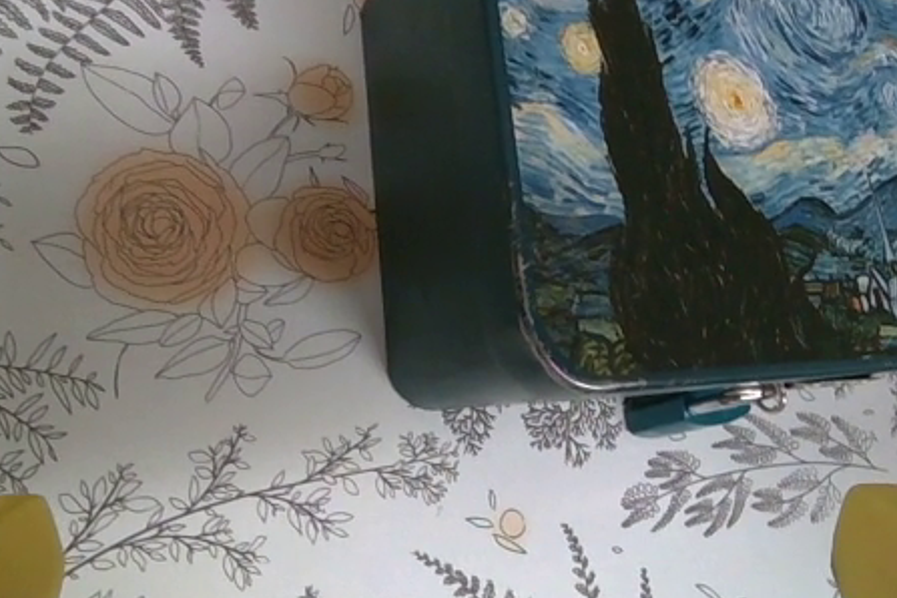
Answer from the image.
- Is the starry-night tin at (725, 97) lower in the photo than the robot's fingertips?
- No.
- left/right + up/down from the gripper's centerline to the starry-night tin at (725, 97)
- Right 6.3 centimetres and up 2.5 centimetres.
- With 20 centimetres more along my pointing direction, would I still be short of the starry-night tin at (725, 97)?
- No.
